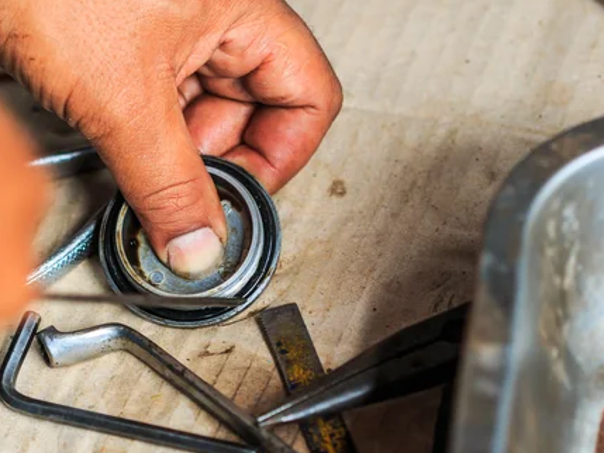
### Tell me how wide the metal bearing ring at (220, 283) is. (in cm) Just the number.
5.8

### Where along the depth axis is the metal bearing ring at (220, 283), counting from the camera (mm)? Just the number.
444

